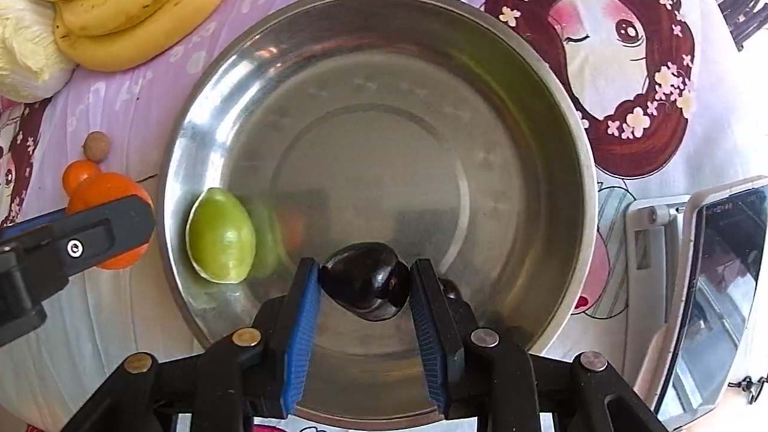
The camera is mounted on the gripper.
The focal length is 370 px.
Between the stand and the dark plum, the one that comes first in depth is the dark plum.
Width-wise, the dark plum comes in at 0.028 metres.
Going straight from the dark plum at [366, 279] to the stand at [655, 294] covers 0.180 metres.
